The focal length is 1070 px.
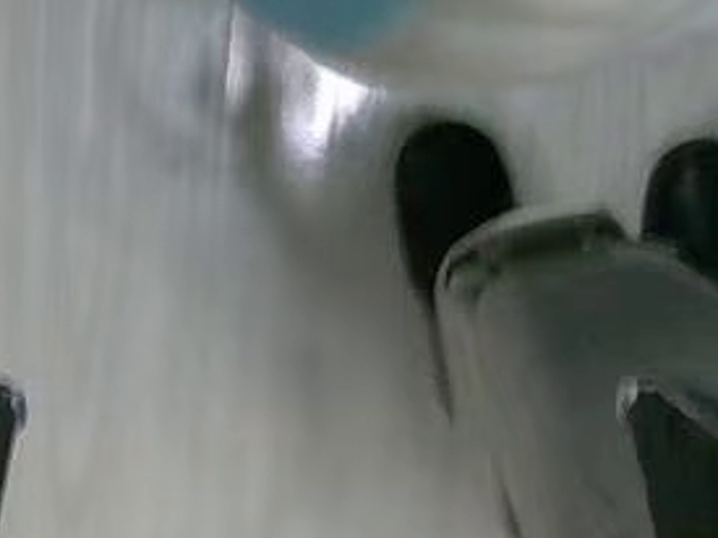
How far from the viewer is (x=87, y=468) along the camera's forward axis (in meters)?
0.639

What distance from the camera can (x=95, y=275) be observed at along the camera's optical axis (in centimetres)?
61.5

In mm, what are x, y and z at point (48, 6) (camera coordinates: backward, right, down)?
(-577, -174, -147)

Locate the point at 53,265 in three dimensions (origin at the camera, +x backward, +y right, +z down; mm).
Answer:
(-611, -179, -2)

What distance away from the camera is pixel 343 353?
2.099 ft

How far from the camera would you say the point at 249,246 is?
0.620m

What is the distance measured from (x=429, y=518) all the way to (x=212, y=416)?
14.8cm

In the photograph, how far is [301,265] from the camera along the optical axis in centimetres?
62.4

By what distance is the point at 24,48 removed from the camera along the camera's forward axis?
581 millimetres

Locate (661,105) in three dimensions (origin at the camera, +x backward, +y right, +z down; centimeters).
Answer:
(-62.1, 17.0, -9.3)

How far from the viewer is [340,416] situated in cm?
64.9

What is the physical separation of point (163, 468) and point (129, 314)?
3.86 inches

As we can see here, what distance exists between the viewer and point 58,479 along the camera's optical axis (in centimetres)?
63.9

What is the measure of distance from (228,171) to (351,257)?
87mm

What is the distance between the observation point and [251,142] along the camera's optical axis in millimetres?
605

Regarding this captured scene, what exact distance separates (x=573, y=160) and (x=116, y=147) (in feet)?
0.859
